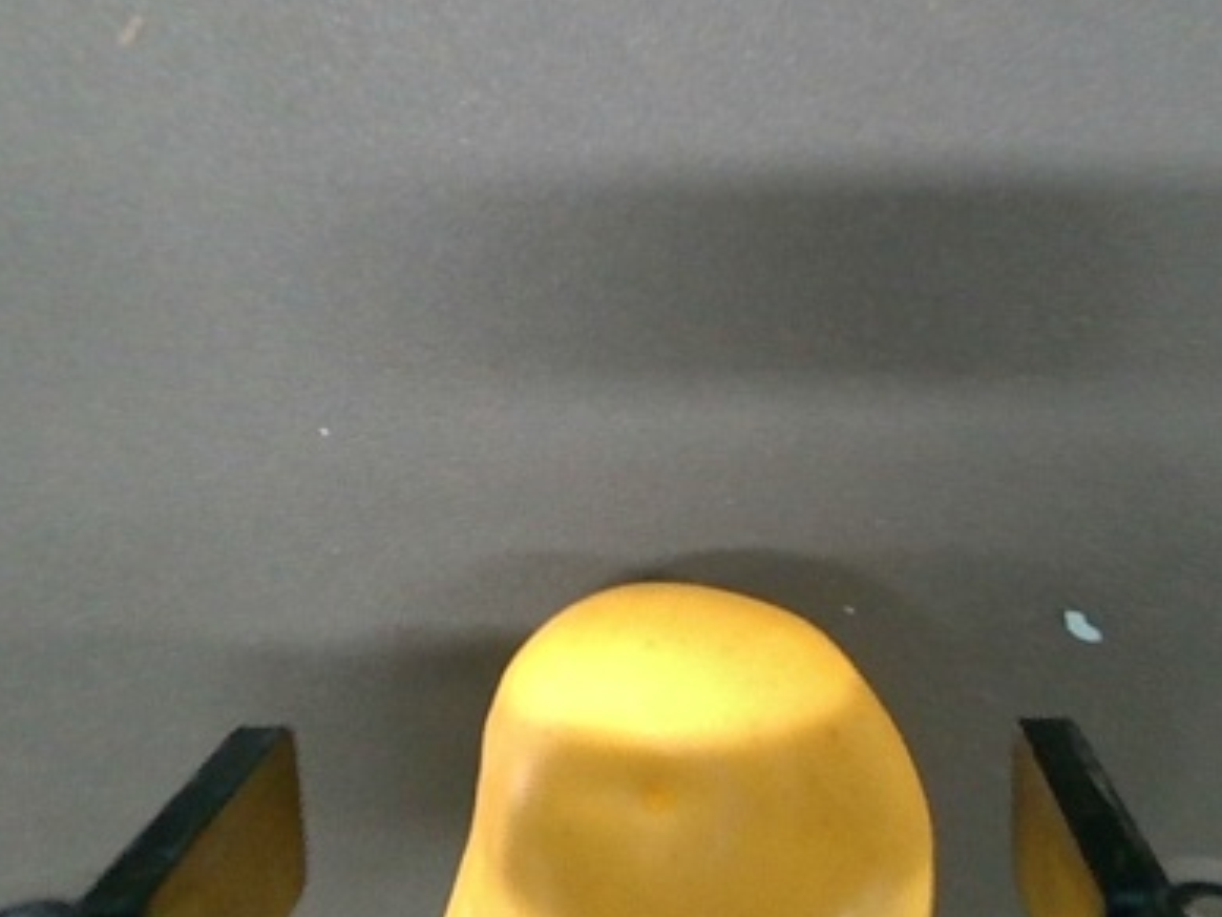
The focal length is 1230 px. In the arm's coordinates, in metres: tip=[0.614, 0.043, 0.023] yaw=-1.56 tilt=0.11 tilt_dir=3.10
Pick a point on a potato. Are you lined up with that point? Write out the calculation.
Potato: pixel (685, 839)
Where the gripper would land: (660, 803)
Offset right in the image ≈ 0.004 m
Offset up in the image ≈ 0.005 m (as if seen from straight overhead; perspective puts the point's pixel below the landing spot)
Image right, in the arm's axes = (cos(yaw), sin(yaw)) = (cos(-1.56), sin(-1.56)) = (0.011, -1.000)
Image up, in the arm's axes = (-sin(yaw), cos(yaw)) = (1.000, 0.011)
Move = offset right * image right + offset up * image up = 0.004 * (0.011, -1.000) + 0.005 * (1.000, 0.011) = (0.005, -0.004) m
Goal = tip + move = (0.614, 0.043) + (0.005, -0.004) = (0.619, 0.039) m
Distance to move = sqrt(0.005^2 + (-0.004)^2) = 0.006 m
Lined up (within 0.02 m)? 0.006 < 0.02, so yes
